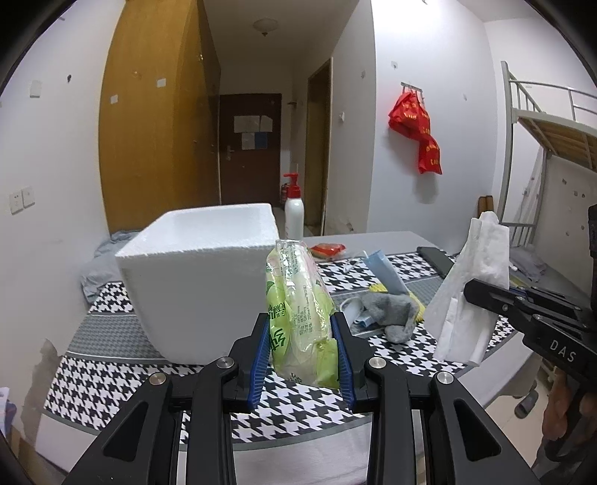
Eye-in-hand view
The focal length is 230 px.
Figure out whether pixel (416,147) or pixel (413,271) is nearer the camera. Return JSON.
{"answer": "pixel (413,271)"}
How far into the scene is pixel (481,243), counting from the camera (centimeters)? Roughly is fine. Return JSON.
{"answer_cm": 14}
Find the real distance, not the image one, between pixel (416,147) and pixel (272,225). Use centimeters. Roughly is fine. Return JSON.
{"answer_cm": 161}
What is the depth value of pixel (239,393) (centimeters)? Roughly is fine. Return JSON.
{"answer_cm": 7}
How much distance separates the camera from pixel (272,225) (centimeters)? Roughly is fine. Return JSON.
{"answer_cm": 25}
What is the direct line distance between pixel (481,243) and pixel (308,146) (centimeters)? Roughly is fine. Return JSON.
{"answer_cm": 288}
How far from the camera would you say pixel (308,146) is (centimeters)? Roughly is fine. Return JSON.
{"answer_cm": 265}
